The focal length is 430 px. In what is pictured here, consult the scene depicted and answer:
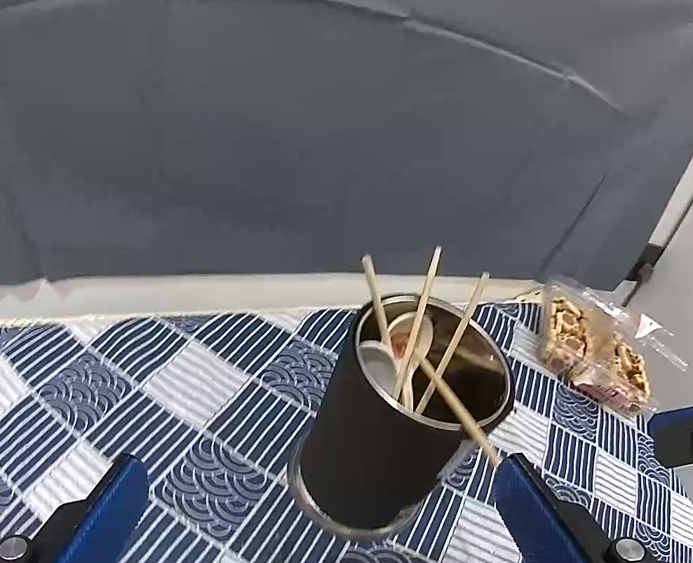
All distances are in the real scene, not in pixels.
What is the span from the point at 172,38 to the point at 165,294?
0.895ft

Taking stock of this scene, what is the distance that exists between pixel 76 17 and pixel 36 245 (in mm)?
241

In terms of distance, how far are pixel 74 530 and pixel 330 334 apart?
397 mm

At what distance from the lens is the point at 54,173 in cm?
33.1

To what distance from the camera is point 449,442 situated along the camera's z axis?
0.683 ft

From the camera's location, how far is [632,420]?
48.3 cm

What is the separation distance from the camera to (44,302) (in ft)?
1.34

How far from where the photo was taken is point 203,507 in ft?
0.92

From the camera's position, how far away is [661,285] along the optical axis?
707mm

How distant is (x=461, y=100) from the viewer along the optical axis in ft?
1.34

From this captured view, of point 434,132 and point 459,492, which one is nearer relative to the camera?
point 459,492

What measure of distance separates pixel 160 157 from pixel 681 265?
2.891ft

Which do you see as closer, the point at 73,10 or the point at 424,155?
the point at 73,10

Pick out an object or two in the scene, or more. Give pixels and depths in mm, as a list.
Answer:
- snack packet [598, 355]: 511 mm
- black cup [395, 435]: 214 mm
- table [41, 386]: 312 mm

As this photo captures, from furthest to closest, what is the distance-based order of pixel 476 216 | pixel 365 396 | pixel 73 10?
pixel 476 216
pixel 73 10
pixel 365 396

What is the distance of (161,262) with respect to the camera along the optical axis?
17.37 inches

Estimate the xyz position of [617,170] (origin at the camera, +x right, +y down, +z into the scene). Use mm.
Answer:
(397, -174, 531)

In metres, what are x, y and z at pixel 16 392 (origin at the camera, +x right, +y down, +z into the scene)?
(-0.297, 0.090, 0.296)
